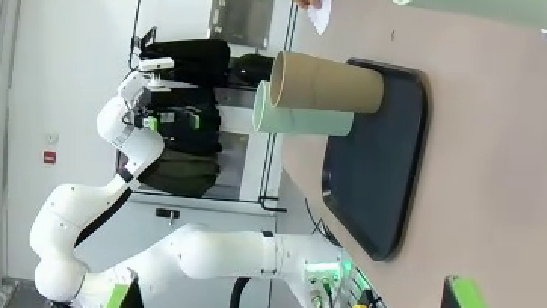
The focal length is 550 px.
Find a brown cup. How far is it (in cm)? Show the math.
Location: (304, 80)
Edge pixels: (324, 109), (330, 61)
Span in the image = √((330 − 324)² + (109 − 61)²) = 48 px
True span ≈ 7.0 cm
Distance = focal length × true span ÷ span in the image = 550 × 7.0 ÷ 48 = 80.2 cm
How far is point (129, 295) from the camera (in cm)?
14.0
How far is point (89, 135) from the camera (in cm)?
449.9
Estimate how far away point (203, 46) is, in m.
4.23
